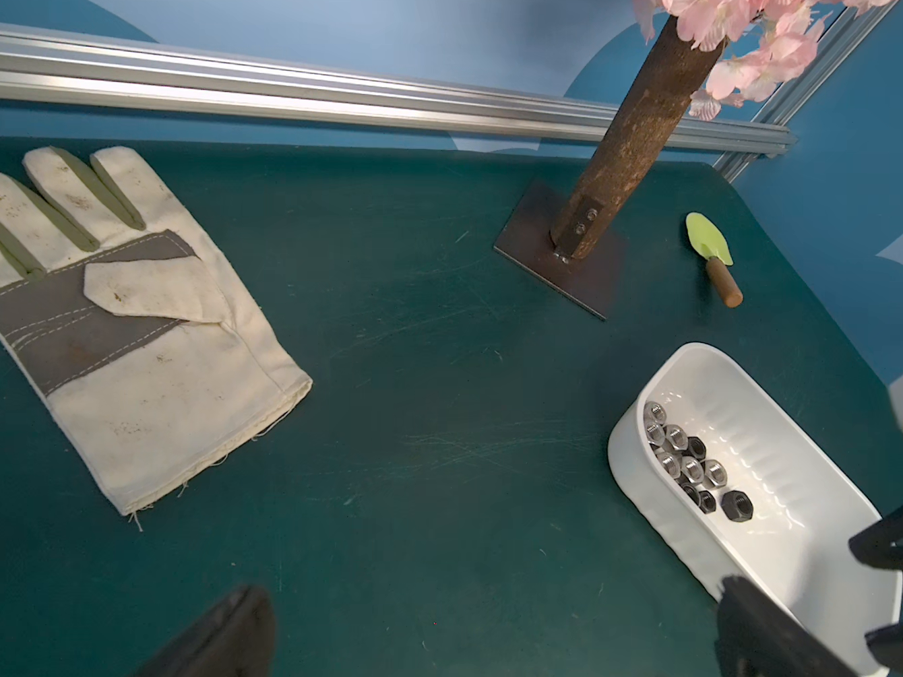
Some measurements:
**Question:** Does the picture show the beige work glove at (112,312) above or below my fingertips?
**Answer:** Above.

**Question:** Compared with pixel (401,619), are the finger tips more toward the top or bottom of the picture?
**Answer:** Top.

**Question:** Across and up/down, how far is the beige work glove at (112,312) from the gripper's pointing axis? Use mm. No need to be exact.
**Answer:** 247 millimeters left, then 38 millimeters down.

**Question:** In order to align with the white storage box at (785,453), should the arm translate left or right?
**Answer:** Right.

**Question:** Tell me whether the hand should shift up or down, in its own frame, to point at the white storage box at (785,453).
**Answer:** Down.

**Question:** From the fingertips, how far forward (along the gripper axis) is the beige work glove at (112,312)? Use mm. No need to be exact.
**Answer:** Roughly 203 millimeters.

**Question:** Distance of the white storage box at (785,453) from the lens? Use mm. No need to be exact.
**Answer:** Roughly 424 millimeters.

